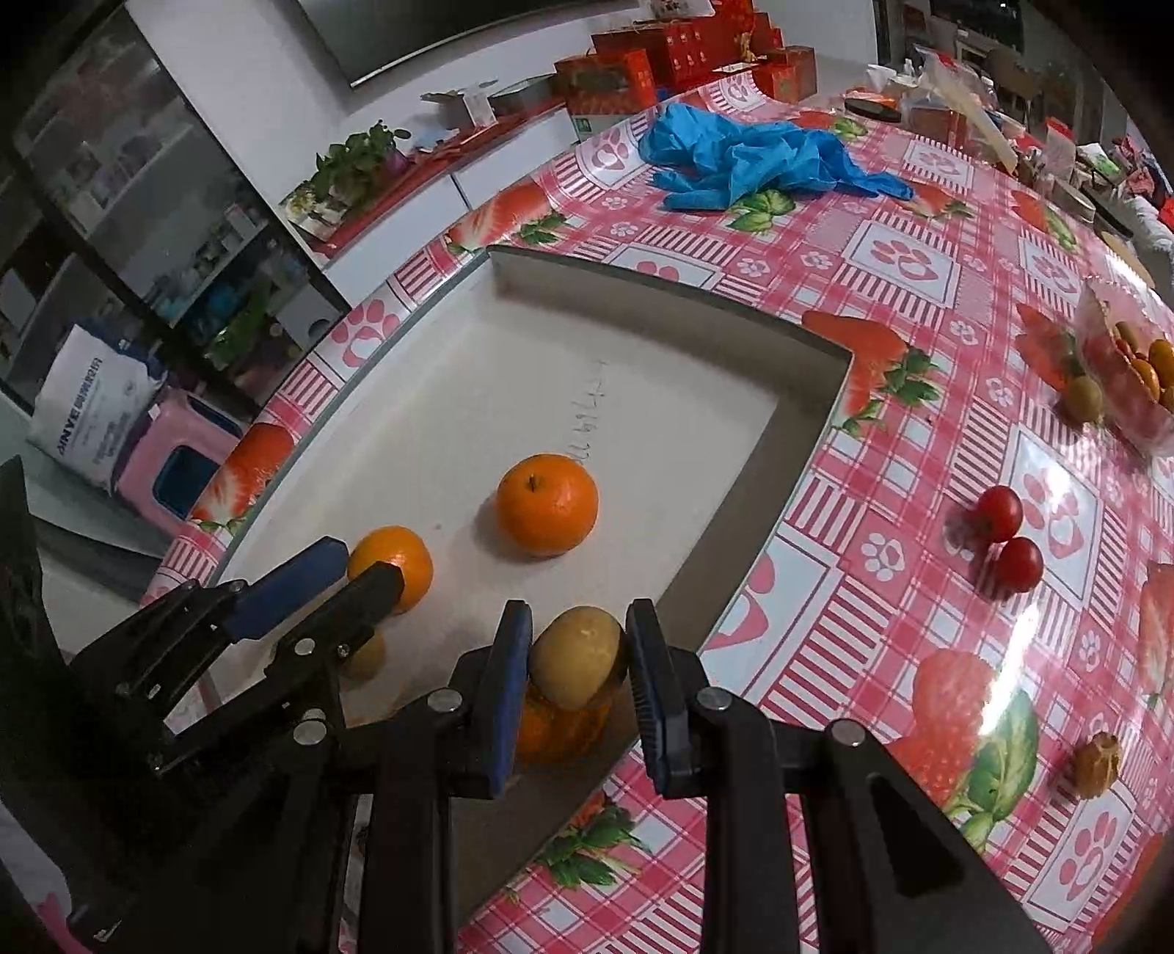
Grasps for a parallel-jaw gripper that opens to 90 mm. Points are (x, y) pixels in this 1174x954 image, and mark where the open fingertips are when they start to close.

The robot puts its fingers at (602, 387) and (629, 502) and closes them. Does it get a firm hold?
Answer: No

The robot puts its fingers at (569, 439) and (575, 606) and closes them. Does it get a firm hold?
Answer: Yes

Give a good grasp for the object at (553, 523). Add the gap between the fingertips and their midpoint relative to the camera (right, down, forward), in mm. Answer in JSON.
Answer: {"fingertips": [[496, 564], [617, 472]], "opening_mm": 59, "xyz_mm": [-7, 6, 174]}

